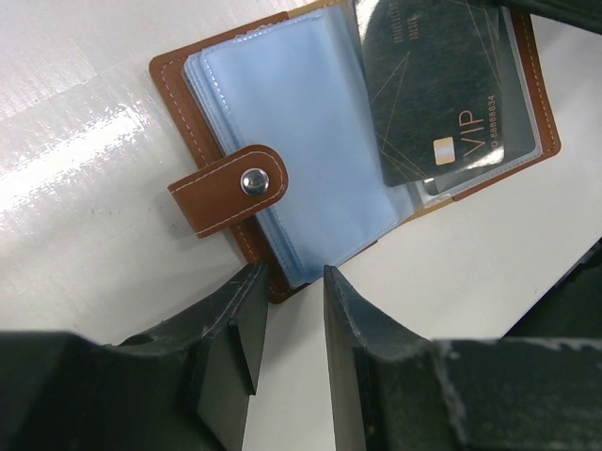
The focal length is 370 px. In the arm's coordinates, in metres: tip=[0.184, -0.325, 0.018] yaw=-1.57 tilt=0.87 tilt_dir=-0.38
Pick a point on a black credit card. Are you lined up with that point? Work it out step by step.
Black credit card: pixel (429, 51)
Spot straight below the gripper: (290, 269)
Error right in the picture ≈ 0.048 m
Error up in the picture ≈ 0.086 m
Picture right, in the arm's axes = (cos(yaw), sin(yaw)) = (cos(-1.57), sin(-1.57)) = (0.001, -1.000)
Picture up, in the arm's axes = (-sin(yaw), cos(yaw)) = (1.000, 0.001)
Move = error right × picture right + error up × picture up = 0.048 × (0.001, -1.000) + 0.086 × (1.000, 0.001) = (0.086, -0.048) m
Target = tip + move = (0.184, -0.325) + (0.086, -0.048) = (0.270, -0.373) m
Length of the move = √(0.086² + (-0.048)²) = 0.098 m
Lined up (within 0.02 m)? 0.098 ≥ 0.02, so no
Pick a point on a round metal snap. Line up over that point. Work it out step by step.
Round metal snap: pixel (254, 180)
Spot straight below the gripper: (290, 269)
Error right in the picture ≈ -0.020 m
Error up in the picture ≈ 0.035 m
Picture right, in the arm's axes = (cos(yaw), sin(yaw)) = (cos(-1.57), sin(-1.57)) = (0.001, -1.000)
Picture up, in the arm's axes = (-sin(yaw), cos(yaw)) = (1.000, 0.001)
Move = error right × picture right + error up × picture up = -0.020 × (0.001, -1.000) + 0.035 × (1.000, 0.001) = (0.035, 0.020) m
Target = tip + move = (0.184, -0.325) + (0.035, 0.020) = (0.219, -0.305) m
Length of the move = √(0.035² + 0.020²) = 0.040 m
Lined up before the move (within 0.02 m)? 0.040 ≥ 0.02, so no
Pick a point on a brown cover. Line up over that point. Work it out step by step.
Brown cover: pixel (166, 66)
Spot straight below the gripper: (290, 269)
Error right in the picture ≈ -0.046 m
Error up in the picture ≈ 0.075 m
Picture right, in the arm's axes = (cos(yaw), sin(yaw)) = (cos(-1.57), sin(-1.57)) = (0.001, -1.000)
Picture up, in the arm's axes = (-sin(yaw), cos(yaw)) = (1.000, 0.001)
Move = error right × picture right + error up × picture up = -0.046 × (0.001, -1.000) + 0.075 × (1.000, 0.001) = (0.075, 0.046) m
Target = tip + move = (0.184, -0.325) + (0.075, 0.046) = (0.259, -0.279) m
Length of the move = √(0.075² + 0.046²) = 0.088 m
Lined up before the move (within 0.02 m)? 0.088 ≥ 0.02, so no
